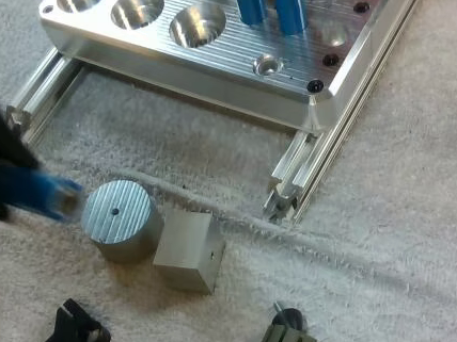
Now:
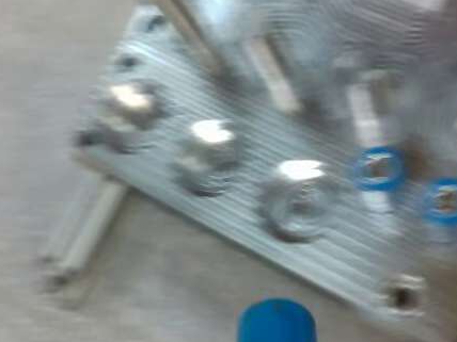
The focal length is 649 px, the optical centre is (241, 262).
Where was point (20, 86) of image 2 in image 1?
[0, 24]
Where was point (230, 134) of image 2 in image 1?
out of view
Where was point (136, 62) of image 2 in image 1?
out of view
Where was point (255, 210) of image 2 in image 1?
[169, 33]
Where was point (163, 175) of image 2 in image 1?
[105, 22]
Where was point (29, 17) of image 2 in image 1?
out of view
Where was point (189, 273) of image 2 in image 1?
[119, 122]
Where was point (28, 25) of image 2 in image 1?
out of view
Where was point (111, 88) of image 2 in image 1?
out of view
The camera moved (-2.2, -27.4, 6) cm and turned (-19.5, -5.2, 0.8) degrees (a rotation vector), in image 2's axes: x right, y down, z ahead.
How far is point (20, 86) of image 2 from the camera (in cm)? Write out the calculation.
Match in image 1: (0, 24)
Lens distortion: small
Without the rotation = (0, 24) rotated by (19.5, 5.2, -0.8) degrees = (17, -257)
Parallax in y = -257 - 86 = -343 px
Pixels from centre = -257 - 262 = -519 px
Depth = (focal length × move down - pixels from centre × move ahead) / parallax = (649 × (-27.4) - (-519) × 6) / (-343) = (-17782.6 - (-3114)) / (-343) = -14668.6 / (-343) = 42.8 cm
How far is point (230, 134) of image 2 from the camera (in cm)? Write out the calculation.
Match in image 1: out of view, so can't triangulate
Depth by eye ≈ 32.4 cm
